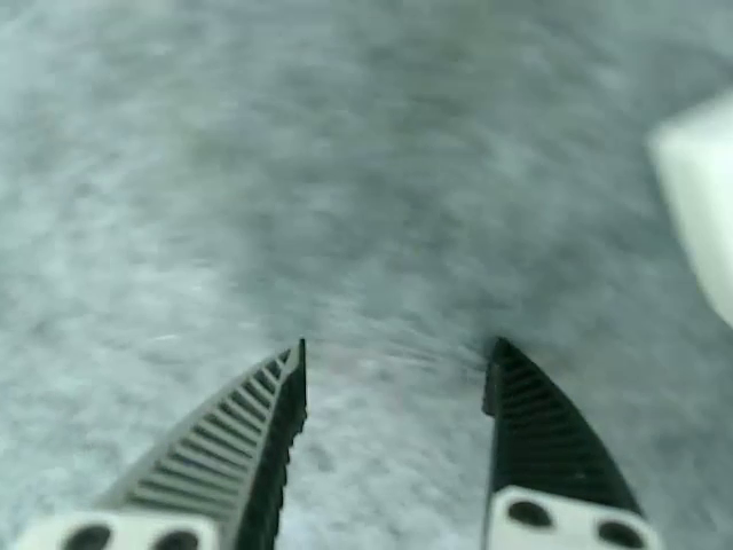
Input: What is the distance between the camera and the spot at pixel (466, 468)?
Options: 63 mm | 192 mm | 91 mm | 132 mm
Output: 132 mm
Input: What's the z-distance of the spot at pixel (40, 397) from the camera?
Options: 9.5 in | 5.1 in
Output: 5.1 in
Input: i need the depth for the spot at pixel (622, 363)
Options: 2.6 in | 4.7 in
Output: 4.7 in
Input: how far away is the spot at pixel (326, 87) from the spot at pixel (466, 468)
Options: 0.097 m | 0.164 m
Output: 0.097 m
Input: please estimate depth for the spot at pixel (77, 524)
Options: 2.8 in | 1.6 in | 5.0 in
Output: 2.8 in
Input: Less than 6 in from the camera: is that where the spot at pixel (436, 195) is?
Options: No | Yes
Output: Yes
